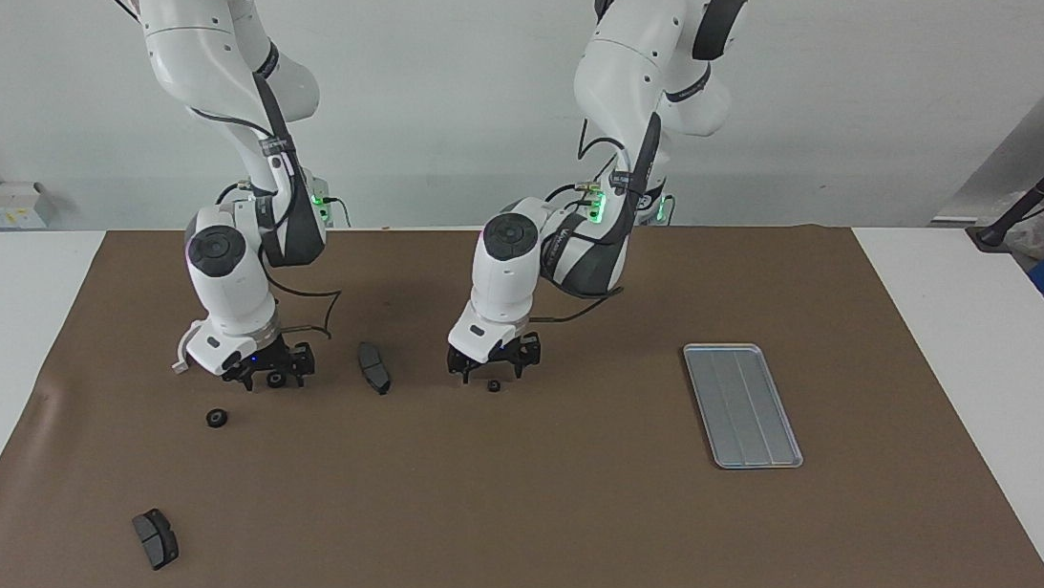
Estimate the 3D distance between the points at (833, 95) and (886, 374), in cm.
110.4
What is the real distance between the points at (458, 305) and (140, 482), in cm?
60.8
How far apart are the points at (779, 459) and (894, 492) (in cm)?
17.7
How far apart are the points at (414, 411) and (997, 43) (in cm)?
192.2
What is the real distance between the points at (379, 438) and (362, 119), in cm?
113.1
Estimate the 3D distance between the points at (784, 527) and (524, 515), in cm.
39.2
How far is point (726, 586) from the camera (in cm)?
83.0
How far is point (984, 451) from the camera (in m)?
0.97
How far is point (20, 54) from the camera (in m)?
1.53
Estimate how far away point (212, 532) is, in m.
0.86
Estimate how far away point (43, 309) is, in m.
1.10
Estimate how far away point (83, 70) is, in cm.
156.2
